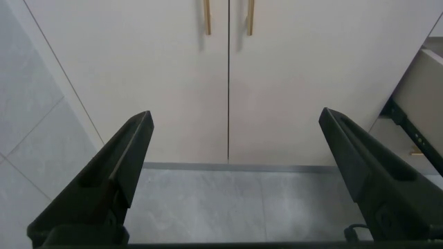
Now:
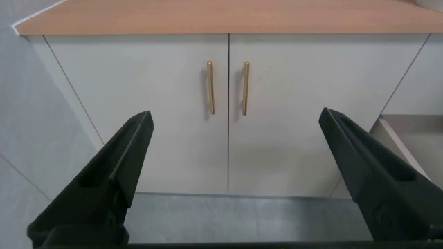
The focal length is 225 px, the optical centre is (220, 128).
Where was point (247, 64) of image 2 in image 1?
out of view
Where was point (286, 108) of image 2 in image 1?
[304, 30]
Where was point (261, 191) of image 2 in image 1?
[267, 160]
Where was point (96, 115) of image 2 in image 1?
[63, 46]
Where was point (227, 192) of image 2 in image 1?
[227, 161]
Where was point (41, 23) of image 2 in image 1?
out of view
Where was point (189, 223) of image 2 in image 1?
[182, 198]
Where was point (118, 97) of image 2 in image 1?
[87, 16]
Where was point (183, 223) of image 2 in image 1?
[175, 198]
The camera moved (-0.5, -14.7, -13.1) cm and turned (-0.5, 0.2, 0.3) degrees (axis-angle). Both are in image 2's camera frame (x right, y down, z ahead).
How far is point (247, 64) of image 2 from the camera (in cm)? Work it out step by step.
In image 1: out of view, so can't triangulate
Depth by eye ≈ 45.2 cm
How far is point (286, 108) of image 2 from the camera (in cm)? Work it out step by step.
In image 1: (304, 30)
Lens distortion: small
With the camera's turn undone = (304, 30) rotated by (0.5, -0.2, -0.3) degrees = (303, 27)
Disparity in y = 27 - 108 = -81 px
Pixels from centre = 27 - 128 = -101 px
Depth = (focal length * move down - pixels from centre * move ahead) / disparity = (225 * (-14.7) - (-101) * (-13.1)) / (-81) = (-3307.5 - 1323.1) / (-81) = -4630.6 / (-81) = 57.2 cm
